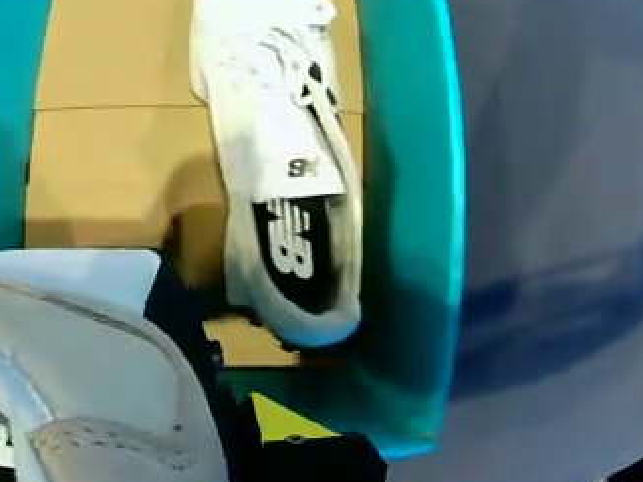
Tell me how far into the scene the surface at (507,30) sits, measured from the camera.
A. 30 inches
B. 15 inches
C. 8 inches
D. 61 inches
B.
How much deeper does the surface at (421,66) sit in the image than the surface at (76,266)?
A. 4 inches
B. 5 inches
B.
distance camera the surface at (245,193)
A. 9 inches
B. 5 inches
A.
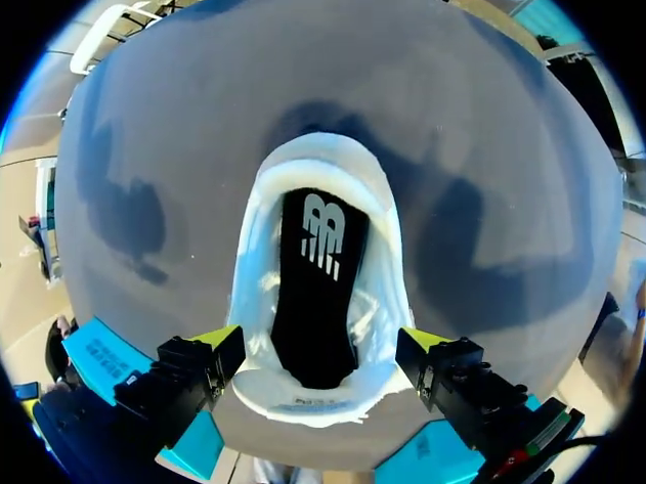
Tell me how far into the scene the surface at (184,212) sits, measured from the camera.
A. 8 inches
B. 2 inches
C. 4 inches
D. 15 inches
A.
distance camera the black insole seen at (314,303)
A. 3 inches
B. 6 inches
B.
